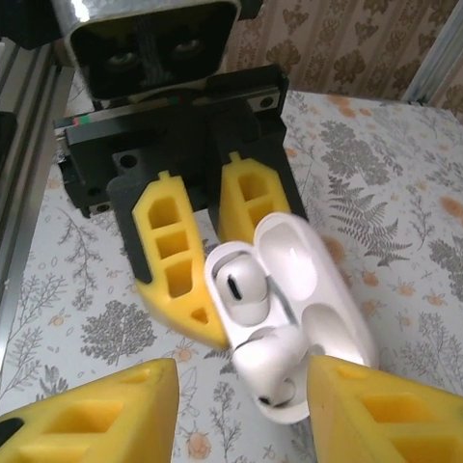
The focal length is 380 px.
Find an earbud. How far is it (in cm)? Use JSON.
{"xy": [241, 284], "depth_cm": 11.5}
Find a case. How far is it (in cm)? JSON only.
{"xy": [312, 299], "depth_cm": 11.2}
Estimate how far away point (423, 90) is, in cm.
80.0
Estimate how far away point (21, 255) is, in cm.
36.5
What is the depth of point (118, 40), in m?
0.089
